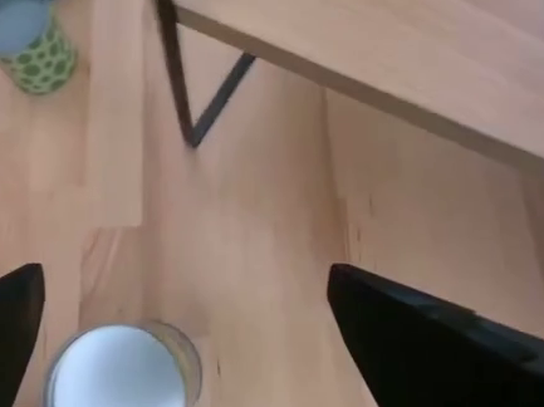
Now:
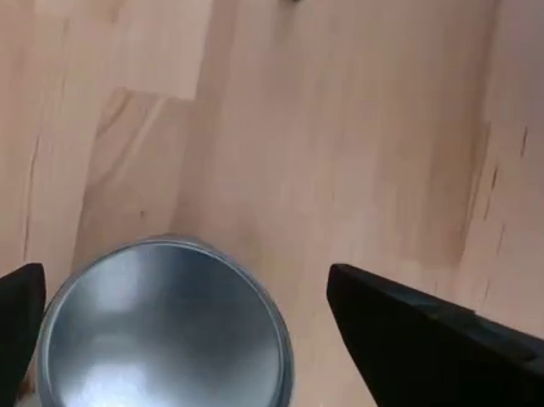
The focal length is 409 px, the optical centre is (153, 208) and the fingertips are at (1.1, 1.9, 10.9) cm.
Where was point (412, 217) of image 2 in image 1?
[308, 274]
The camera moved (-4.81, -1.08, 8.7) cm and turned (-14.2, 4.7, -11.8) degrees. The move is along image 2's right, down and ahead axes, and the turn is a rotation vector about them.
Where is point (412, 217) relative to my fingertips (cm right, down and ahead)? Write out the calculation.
Match in image 1: (308, 274)
Lens distortion: small
Without the rotation = (308, 274) rotated by (14.2, -4.7, 11.8) degrees = (263, 198)
Parallax in x = 263 - 412 = -149 px
Pixels from centre = 263 - 153 = 110 px
Depth = (focal length × move right - pixels from centre × move ahead) / parallax = (409 × (-4.81) - 110 × 8.7) / (-149) = (-1967.29 - 957) / (-149) = -2924.29 / (-149) = 19.6 cm
Right of the camera = (x - centre x) × depth / focal length = (412 - 153) × 19.6 / 409 = 12.4 cm
Down from the camera = (y - centre y) × depth / focal length = (217 - 208) × 19.6 / 409 = 0.4 cm
Offset = (right, down, depth) - fingertips = (12.4, 0.4, 19.6) - (1.1, 1.9, 10.9) = (11.3, -1.5, 8.7) cm
Is that point where the fingertips would close? no
